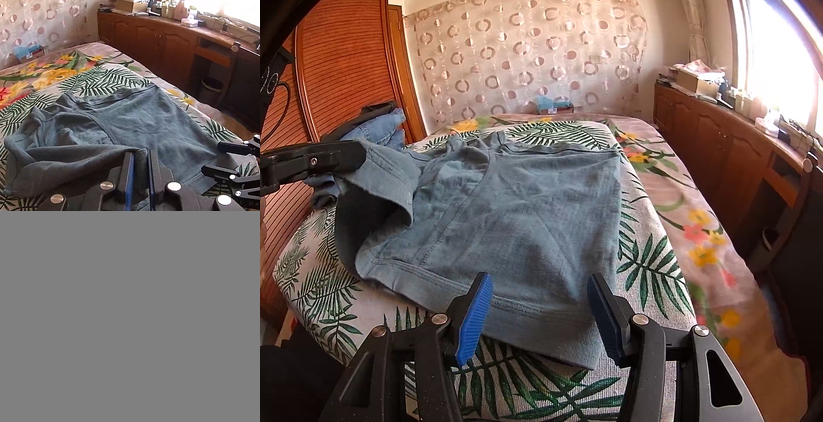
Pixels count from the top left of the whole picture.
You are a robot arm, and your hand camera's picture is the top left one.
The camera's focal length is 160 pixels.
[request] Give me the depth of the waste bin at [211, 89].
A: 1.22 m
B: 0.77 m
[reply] A
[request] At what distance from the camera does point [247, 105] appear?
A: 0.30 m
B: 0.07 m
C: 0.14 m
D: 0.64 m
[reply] D
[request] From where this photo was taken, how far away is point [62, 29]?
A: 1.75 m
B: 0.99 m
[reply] A
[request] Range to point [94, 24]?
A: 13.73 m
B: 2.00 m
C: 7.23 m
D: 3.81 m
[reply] B
